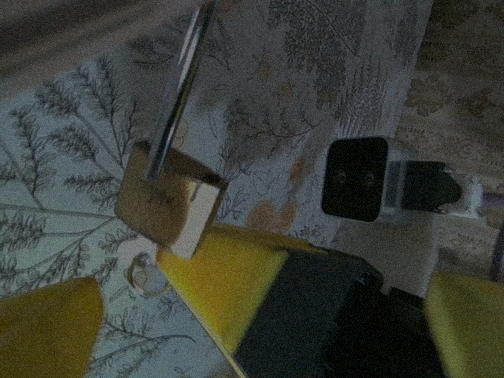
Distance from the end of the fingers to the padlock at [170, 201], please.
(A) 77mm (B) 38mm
B
